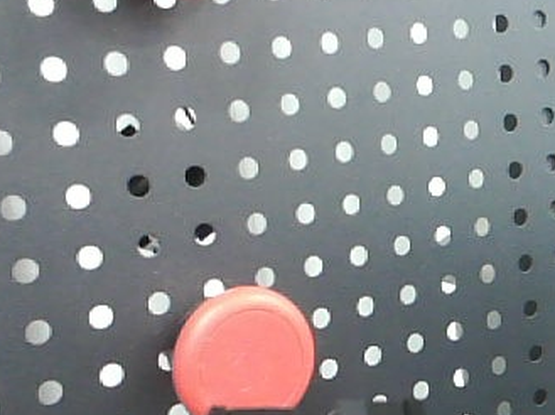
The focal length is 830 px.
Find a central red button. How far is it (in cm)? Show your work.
Pixel: (243, 360)
Endpoints: (173, 359), (314, 341)
Size in the image = sqrt((314 - 173)^2 + (359 - 341)^2) = 142 px
True size: about 3.9 cm
Depth = focal length * true size / size in the image = 830 * 3.9 / 142 = 22.8 cm
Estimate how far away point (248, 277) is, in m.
0.239
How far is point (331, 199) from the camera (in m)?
0.249
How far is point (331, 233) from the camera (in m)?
0.249
